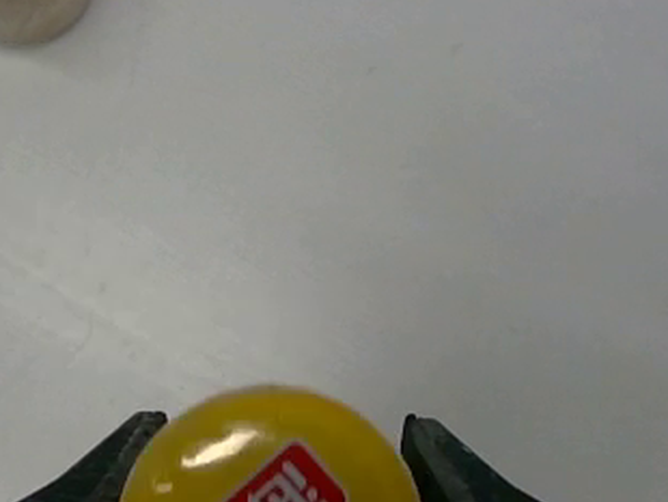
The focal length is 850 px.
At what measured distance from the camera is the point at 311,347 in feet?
1.15

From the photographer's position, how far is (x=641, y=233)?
38.0 cm

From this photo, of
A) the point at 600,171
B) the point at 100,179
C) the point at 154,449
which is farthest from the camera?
the point at 600,171

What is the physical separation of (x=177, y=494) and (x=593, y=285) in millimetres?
307

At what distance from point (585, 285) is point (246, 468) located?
302mm

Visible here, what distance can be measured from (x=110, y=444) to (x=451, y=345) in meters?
0.25

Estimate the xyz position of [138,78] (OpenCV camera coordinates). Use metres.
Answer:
(-0.084, -0.074, 0.369)

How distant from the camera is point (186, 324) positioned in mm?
346

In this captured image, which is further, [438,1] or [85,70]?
[438,1]

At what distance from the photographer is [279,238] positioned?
36.0 centimetres

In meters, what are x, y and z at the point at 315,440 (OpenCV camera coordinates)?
(-0.002, 0.022, 0.096)

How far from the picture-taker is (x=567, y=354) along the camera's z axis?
14.29 inches

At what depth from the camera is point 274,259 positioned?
0.36 metres

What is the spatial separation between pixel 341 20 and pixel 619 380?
0.20m

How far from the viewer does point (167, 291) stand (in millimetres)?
348

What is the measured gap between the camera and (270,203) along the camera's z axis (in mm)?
363

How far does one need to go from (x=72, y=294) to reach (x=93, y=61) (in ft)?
0.34

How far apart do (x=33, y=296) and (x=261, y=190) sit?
0.343ft

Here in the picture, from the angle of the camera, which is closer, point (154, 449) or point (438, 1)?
point (154, 449)

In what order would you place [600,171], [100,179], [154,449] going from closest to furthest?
[154,449]
[100,179]
[600,171]

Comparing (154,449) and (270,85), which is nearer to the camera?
(154,449)

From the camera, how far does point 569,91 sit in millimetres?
392

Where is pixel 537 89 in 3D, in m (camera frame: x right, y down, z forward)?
(0.090, -0.072, 0.391)
